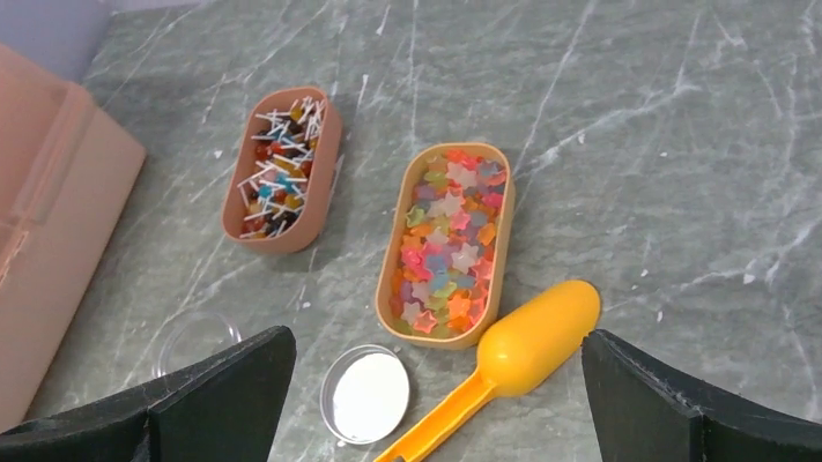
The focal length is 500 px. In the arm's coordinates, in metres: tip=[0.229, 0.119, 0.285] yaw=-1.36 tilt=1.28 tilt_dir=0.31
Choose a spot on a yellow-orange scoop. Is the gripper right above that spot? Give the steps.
Yellow-orange scoop: pixel (538, 335)
Where the gripper would land: (555, 427)
Gap right in the picture: about -0.005 m
Gap up in the picture: about 0.067 m
Picture right, in the arm's axes = (cos(yaw), sin(yaw)) = (cos(-1.36), sin(-1.36)) = (0.209, -0.978)
Picture up, in the arm's axes = (-sin(yaw), cos(yaw)) = (0.978, 0.209)
Move = gap right * picture right + gap up * picture up = -0.005 * (0.209, -0.978) + 0.067 * (0.978, 0.209) = (0.064, 0.019) m
Goal = tip + move = (0.229, 0.119) + (0.064, 0.019) = (0.293, 0.138) m
Length of the move = sqrt(0.064^2 + 0.019^2) = 0.067 m
Lined up (within 0.02 m)? 0.067 >= 0.02, so no
